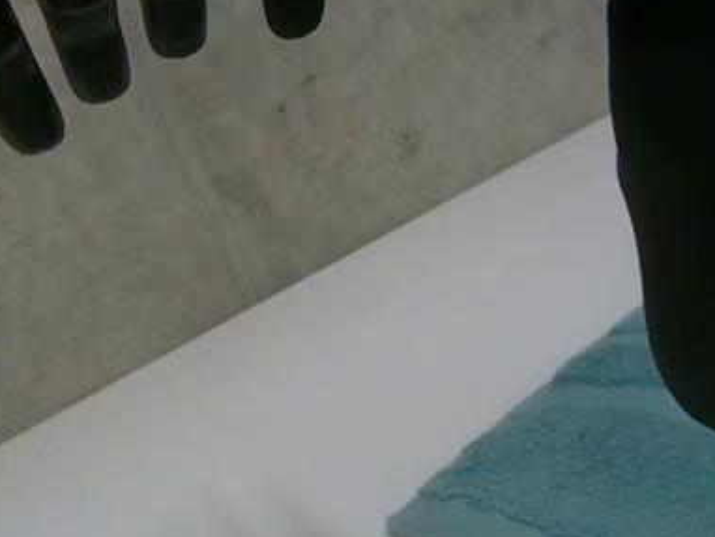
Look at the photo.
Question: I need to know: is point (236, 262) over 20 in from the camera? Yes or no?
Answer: yes

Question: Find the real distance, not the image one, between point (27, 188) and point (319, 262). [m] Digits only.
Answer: 0.268

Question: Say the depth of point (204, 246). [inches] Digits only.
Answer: 25.8

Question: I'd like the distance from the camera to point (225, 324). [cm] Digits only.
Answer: 65.8

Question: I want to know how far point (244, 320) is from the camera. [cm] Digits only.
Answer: 65.2

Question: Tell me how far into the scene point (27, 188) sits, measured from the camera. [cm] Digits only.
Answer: 58.4

